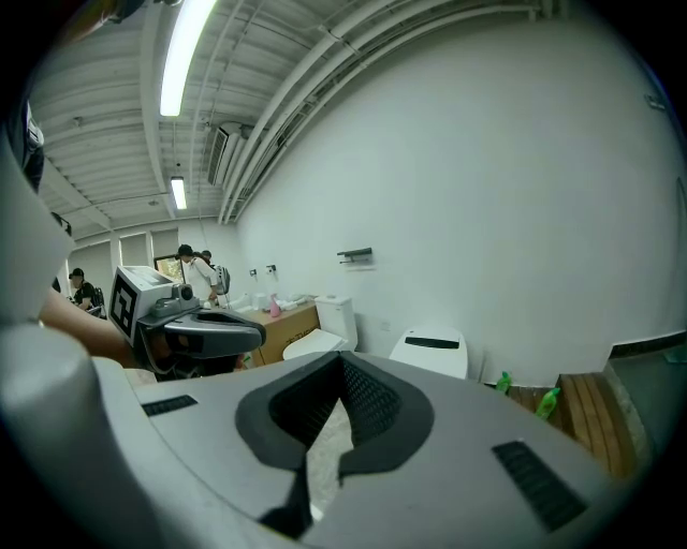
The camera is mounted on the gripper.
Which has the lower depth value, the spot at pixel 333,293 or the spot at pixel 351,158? the spot at pixel 351,158
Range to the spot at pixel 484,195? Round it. 67 centimeters
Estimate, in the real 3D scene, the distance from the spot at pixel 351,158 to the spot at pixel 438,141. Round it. 71 centimeters
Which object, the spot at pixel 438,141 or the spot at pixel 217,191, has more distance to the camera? the spot at pixel 217,191
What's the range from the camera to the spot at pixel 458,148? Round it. 68 centimeters
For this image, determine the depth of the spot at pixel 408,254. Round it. 106 centimeters
